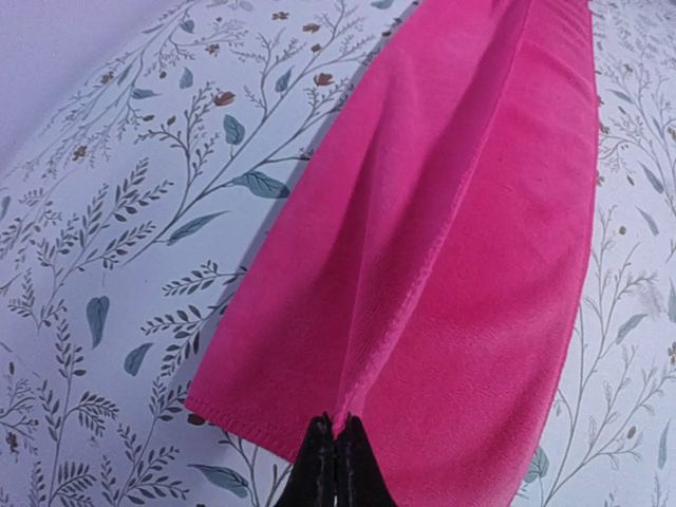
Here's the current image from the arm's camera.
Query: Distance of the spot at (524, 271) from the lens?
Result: approximately 175 mm
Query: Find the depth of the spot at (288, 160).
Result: approximately 215 mm
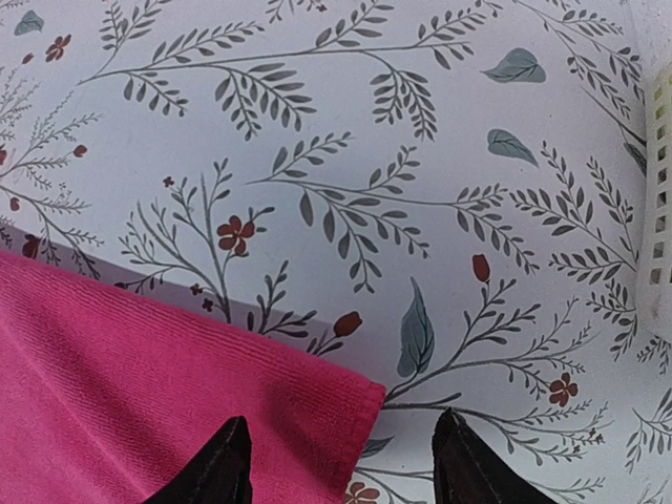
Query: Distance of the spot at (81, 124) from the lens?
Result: approximately 118 mm
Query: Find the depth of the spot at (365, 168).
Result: approximately 119 mm
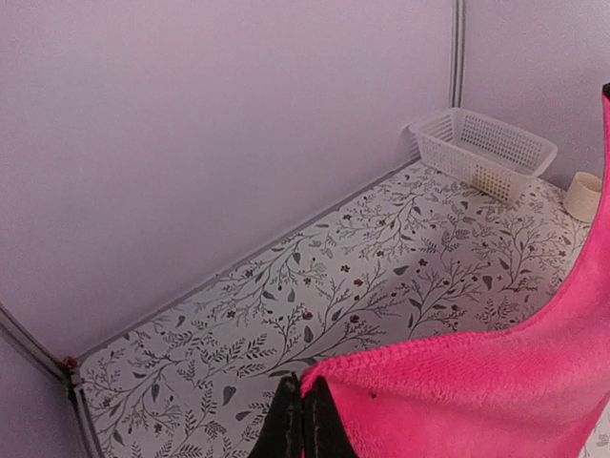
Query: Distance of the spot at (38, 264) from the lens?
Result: approximately 373 mm
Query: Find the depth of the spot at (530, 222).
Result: approximately 592 mm
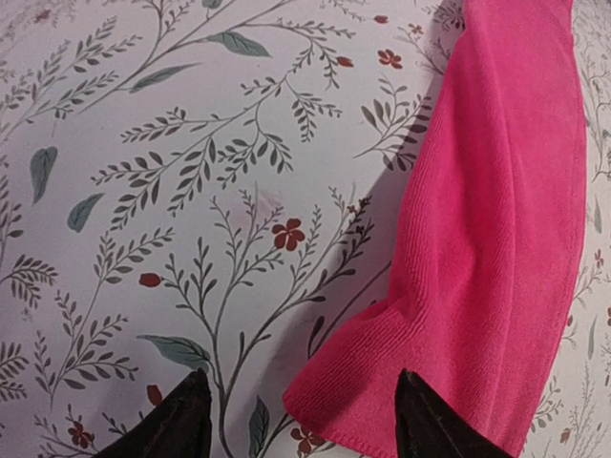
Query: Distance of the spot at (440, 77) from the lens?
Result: approximately 182 mm
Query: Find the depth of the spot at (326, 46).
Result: approximately 173 mm
